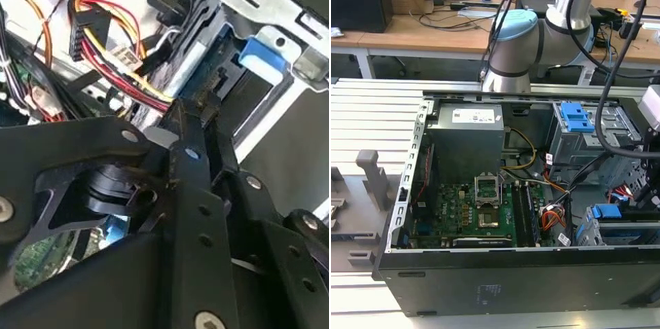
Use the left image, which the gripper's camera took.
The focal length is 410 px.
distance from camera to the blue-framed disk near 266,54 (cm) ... 14.7
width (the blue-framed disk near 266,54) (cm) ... 1.0
